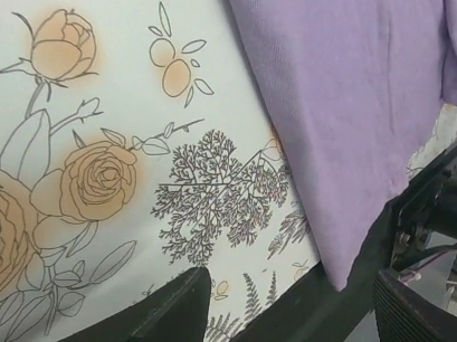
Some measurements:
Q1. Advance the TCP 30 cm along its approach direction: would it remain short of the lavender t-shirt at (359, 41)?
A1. No.

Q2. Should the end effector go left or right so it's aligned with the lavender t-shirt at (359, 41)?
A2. Right.

